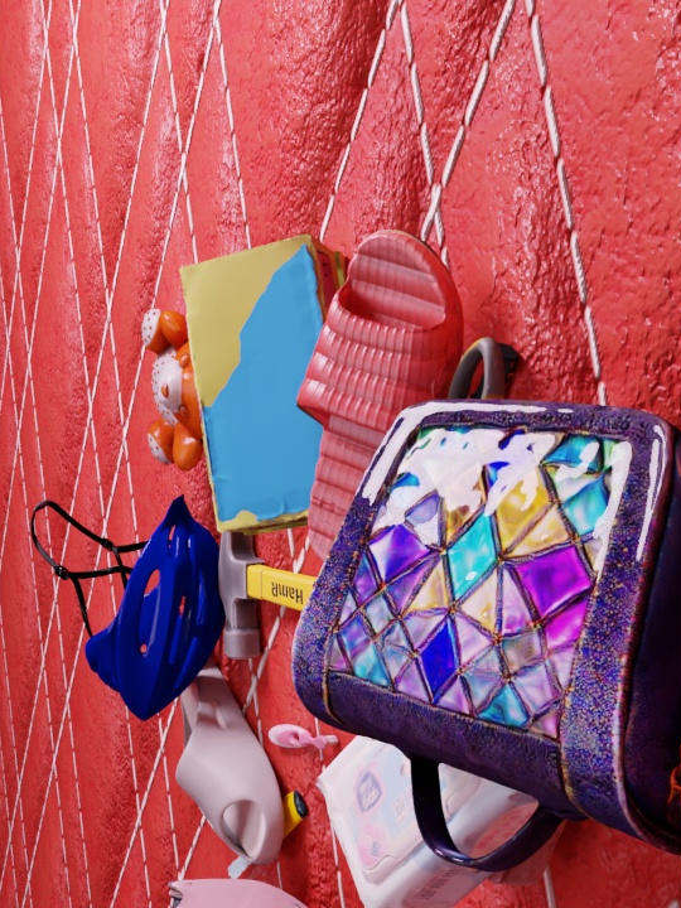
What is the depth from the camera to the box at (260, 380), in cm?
92.2
